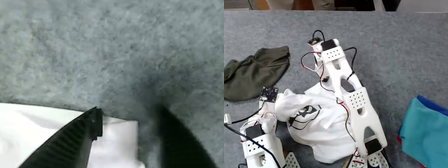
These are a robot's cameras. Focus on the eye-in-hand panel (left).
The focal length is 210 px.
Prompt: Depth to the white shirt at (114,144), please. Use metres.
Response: about 0.137 m

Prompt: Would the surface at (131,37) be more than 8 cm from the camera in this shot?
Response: yep

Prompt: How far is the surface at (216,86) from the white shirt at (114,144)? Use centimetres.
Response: about 7.1 cm

